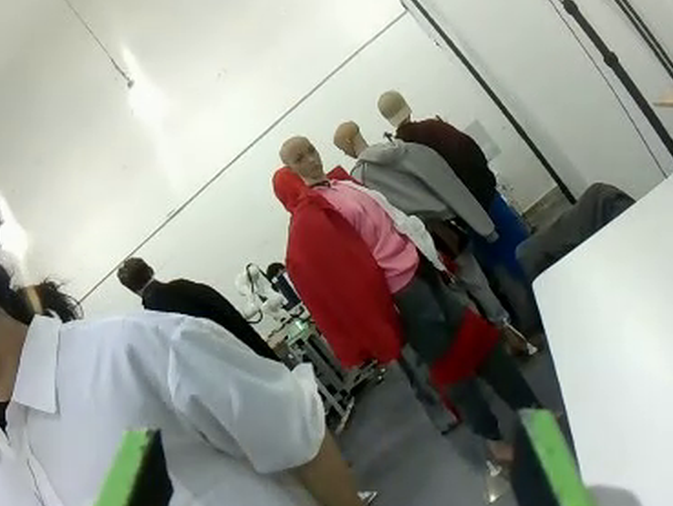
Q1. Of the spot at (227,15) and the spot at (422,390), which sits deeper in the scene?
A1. I think the spot at (227,15).

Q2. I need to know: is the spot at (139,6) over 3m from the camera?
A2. yes

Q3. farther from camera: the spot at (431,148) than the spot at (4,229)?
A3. no

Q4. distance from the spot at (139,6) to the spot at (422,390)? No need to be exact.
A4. That's roughly 4.1m.

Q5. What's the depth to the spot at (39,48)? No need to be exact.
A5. Roughly 5.4m from the viewpoint.

